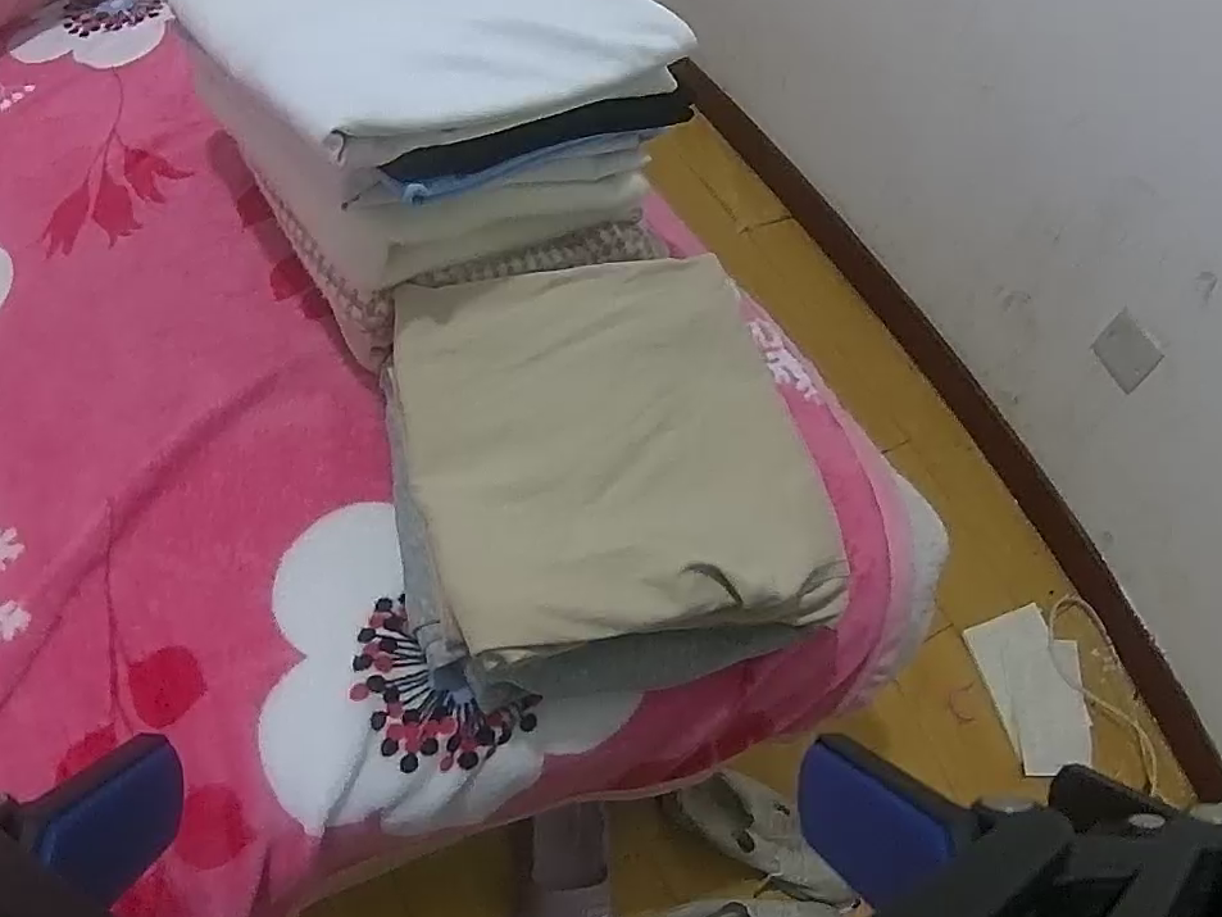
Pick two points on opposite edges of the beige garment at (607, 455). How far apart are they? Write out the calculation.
Physical size ≈ 17.9 cm
Edges: (413, 484), (794, 429)
Apparent size = √((794 - 413)² + (484 - 429)²) = 385 px
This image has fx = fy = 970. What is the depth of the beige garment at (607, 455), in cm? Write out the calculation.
Distance from the camera = focal length · physical size / apparent size = 970 · 17.9 / 385 = 45.1 cm
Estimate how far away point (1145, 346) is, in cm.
100.6
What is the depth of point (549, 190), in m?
0.479
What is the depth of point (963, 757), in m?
1.107
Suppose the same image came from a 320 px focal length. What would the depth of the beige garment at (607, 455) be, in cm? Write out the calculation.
Distance from the camera = focal length · physical size / apparent size = 320 · 17.9 / 385 = 14.9 cm
